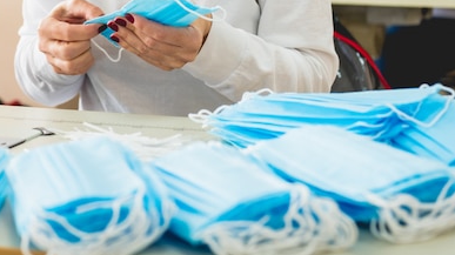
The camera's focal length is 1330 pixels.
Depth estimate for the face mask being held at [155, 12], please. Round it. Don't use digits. one hundred seventy-nine centimetres
